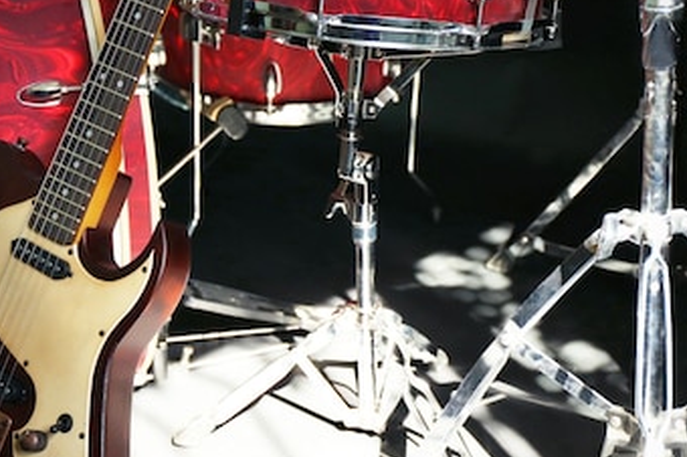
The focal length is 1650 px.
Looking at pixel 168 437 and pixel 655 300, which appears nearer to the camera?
pixel 655 300

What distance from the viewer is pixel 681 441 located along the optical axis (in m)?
2.11

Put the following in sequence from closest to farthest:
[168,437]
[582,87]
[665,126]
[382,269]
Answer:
[665,126] < [168,437] < [382,269] < [582,87]

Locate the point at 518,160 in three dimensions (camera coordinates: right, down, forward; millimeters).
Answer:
(387, -150, 3659)

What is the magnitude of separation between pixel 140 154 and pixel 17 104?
0.21 meters

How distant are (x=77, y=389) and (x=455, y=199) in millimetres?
1487

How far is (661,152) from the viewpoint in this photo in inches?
79.7

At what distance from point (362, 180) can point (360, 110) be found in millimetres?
105

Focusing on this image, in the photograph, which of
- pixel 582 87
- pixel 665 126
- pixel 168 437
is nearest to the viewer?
pixel 665 126

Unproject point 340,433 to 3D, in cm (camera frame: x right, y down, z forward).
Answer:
(0, 32, 255)

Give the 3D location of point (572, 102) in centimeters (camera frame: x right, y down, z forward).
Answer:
(52, -28, 372)

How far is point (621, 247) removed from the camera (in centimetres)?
323

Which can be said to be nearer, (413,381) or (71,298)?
(71,298)

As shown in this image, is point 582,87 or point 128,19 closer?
point 128,19

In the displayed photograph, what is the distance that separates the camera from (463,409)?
7.37 feet

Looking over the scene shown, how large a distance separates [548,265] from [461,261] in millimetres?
165

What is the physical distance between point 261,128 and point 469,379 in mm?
1686

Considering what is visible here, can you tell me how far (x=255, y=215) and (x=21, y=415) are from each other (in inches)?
49.1

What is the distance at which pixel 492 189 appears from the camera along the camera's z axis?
3507 mm

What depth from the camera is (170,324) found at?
9.40 feet

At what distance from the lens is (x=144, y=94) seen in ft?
8.09

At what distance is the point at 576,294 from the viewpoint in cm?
302

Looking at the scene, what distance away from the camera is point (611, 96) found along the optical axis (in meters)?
3.67
